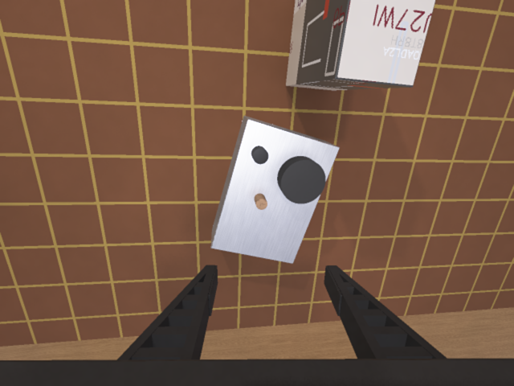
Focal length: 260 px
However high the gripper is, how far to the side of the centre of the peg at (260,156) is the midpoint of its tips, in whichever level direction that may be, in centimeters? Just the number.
3.1
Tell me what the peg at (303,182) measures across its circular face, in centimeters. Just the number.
3.4
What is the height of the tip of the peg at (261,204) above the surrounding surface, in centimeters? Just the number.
1.2
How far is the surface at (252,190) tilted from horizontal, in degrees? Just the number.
1
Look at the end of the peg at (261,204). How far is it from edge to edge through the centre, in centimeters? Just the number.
0.9
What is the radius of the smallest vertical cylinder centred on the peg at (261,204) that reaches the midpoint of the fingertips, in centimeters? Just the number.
1.1
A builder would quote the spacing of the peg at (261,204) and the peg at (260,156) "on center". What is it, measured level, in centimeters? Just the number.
3.6
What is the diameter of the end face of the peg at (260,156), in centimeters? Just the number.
1.1
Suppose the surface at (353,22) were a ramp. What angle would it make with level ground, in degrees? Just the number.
0
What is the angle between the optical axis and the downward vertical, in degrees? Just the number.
22
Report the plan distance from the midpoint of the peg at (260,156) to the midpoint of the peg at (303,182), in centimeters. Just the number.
3.7
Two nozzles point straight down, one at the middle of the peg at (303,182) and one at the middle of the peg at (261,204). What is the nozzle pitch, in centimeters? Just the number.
3.5
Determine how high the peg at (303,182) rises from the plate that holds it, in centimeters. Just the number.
1.3
